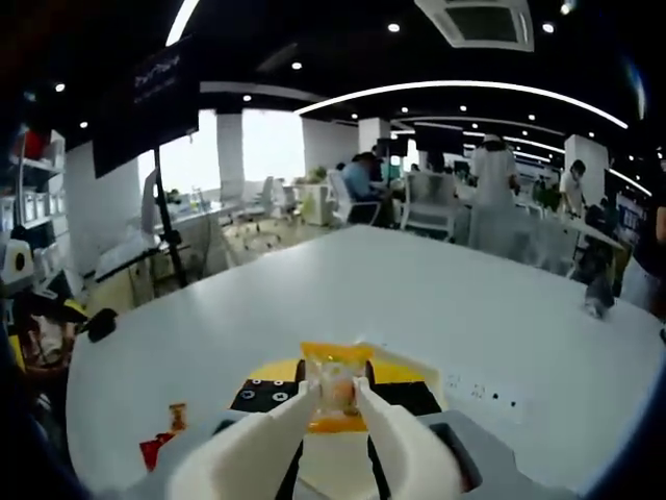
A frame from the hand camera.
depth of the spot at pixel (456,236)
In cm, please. Depth: 176.7 cm.
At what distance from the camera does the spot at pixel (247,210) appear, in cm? Looks like 305.0 cm.
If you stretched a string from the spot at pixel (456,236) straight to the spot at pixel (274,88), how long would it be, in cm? Approximately 402.4 cm.
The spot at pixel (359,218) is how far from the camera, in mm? It's 2190 mm away.
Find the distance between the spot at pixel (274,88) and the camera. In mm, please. The spot at pixel (274,88) sits about 3143 mm away.
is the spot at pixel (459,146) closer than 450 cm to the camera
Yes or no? Yes
